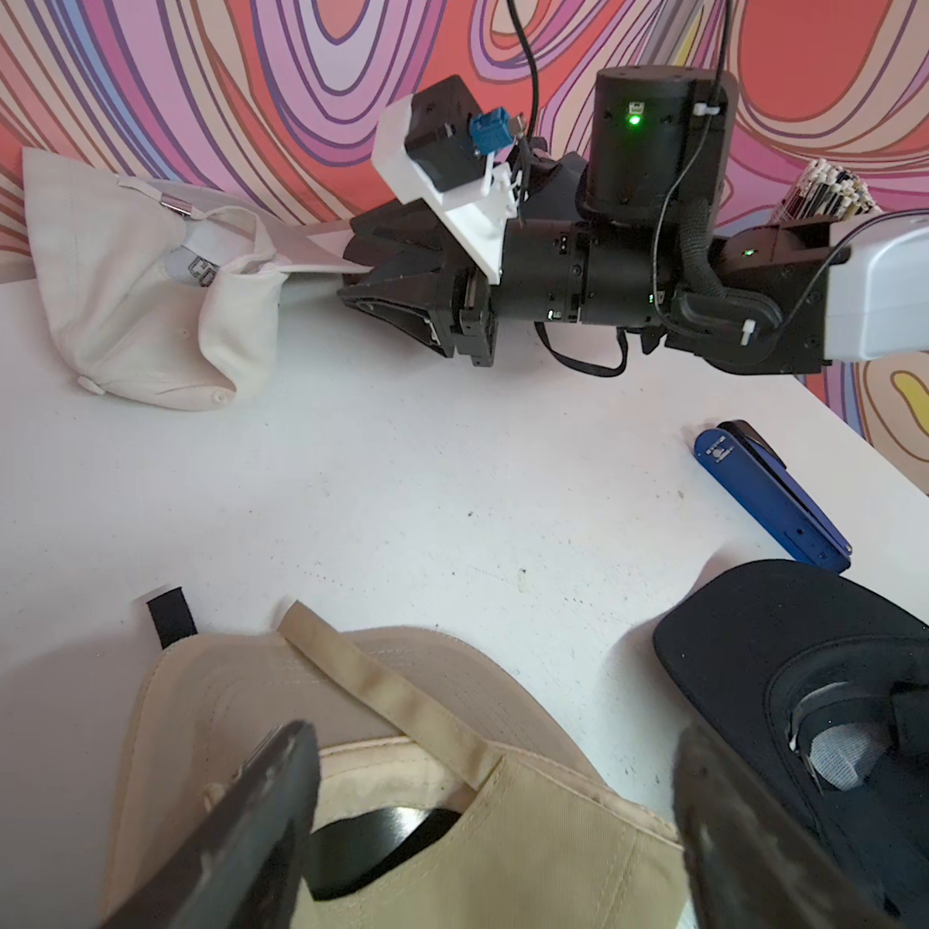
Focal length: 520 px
Work out how the tool tip must move in its own frame to touch the tan baseball cap at pixel column 531, row 837. Use a full sentence.
The displacement from the fingertips to the tan baseball cap at pixel column 531, row 837 in the end-effector frame is 17 millimetres right, 139 millimetres down and 62 millimetres forward.
How far is the tan strap at pixel column 386, row 691 from the end of the gripper fingers? Use a full sentence.
The tan strap at pixel column 386, row 691 sits 168 millimetres from the gripper's fingertips.
